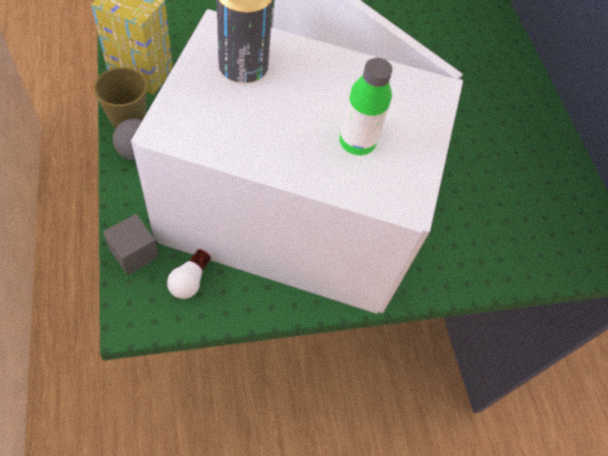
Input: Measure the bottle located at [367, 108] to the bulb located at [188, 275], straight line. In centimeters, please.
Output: 35.8 cm.
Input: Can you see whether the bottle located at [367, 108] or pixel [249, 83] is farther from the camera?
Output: Pixel [249, 83].
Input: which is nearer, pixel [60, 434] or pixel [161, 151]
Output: Pixel [161, 151].
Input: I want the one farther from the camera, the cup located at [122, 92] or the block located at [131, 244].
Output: The cup.
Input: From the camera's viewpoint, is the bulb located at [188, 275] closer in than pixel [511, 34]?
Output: Yes.
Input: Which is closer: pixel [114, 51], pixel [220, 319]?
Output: Pixel [220, 319].
